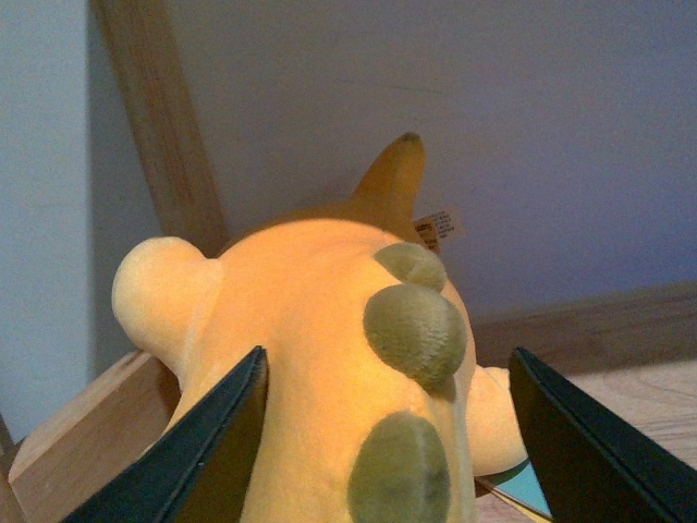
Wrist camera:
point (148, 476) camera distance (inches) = 2.5
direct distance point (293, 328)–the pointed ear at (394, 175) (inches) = 8.5
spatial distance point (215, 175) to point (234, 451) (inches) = 11.9
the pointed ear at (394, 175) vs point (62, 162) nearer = pointed ear at (394, 175)
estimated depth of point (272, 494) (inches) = 3.2
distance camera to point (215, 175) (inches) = 13.7
